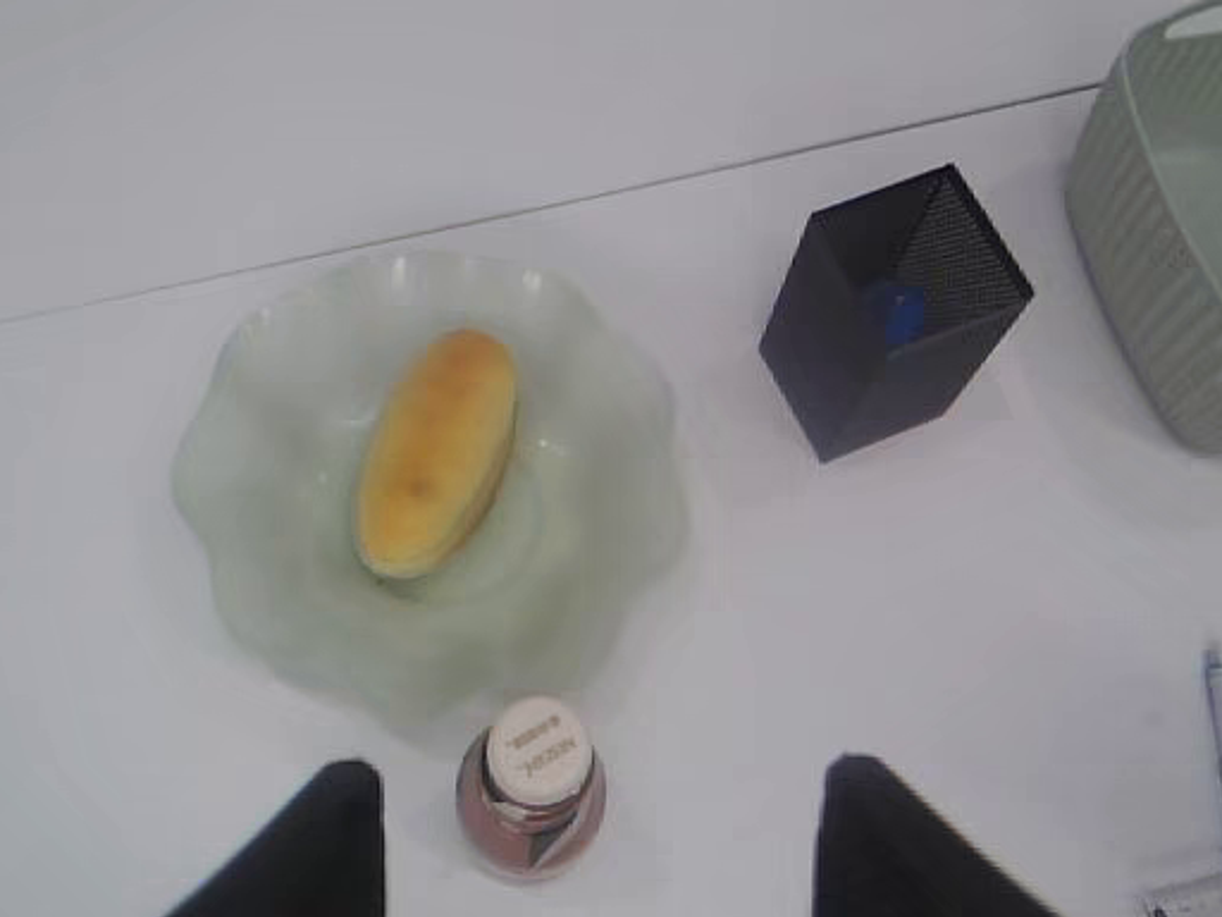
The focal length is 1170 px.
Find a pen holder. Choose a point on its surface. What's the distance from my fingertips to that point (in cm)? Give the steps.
Where the fingertips would meet: pixel (602, 844), depth ≈ 12.0 cm
Pen holder: pixel (905, 287), depth ≈ 55.7 cm
Forward = object depth − fingertip depth = 55.7 − 12.0 = 43.7 cm
Right of the fingertips ≈ 15.1 cm
Down from the fingertips ≈ -14.9 cm
Straight-line distance = √(forward² + right² + down²) = √(43.7² + 15.1² + (-14.9)²) = 48.6 cm
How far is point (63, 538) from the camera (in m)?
0.538
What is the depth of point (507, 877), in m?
0.498
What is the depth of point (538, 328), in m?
0.544
